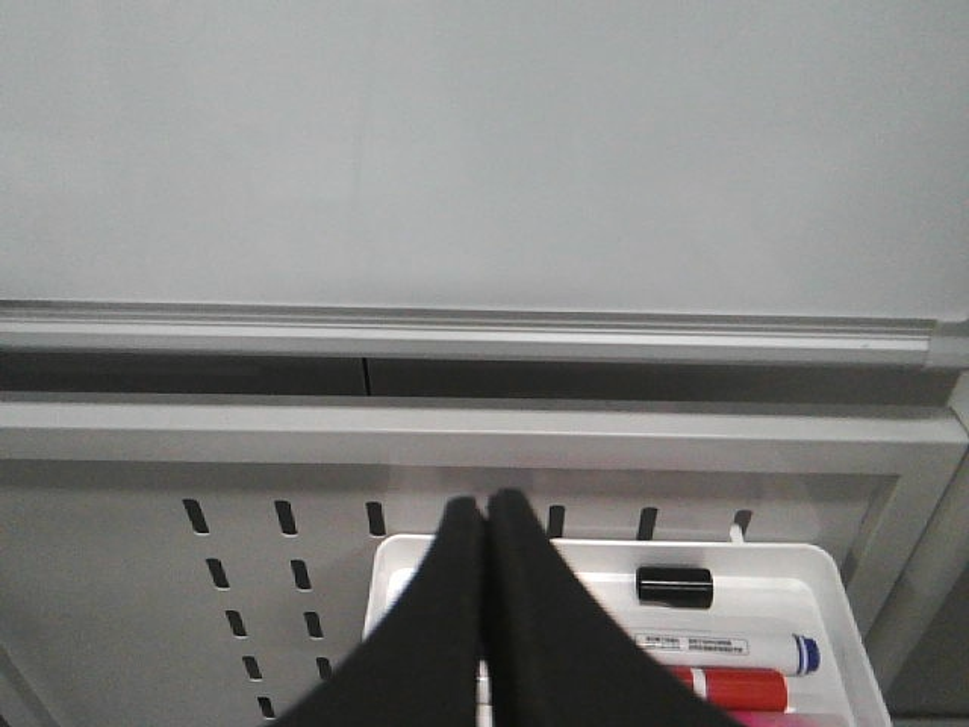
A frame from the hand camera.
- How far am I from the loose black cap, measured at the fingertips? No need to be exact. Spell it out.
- Nine inches
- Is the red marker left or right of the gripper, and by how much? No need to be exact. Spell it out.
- Four inches to the right
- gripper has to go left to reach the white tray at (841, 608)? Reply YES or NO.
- NO
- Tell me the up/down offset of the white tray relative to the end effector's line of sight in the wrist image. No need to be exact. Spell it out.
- Six inches down
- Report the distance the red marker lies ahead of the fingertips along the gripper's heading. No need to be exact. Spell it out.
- Five inches
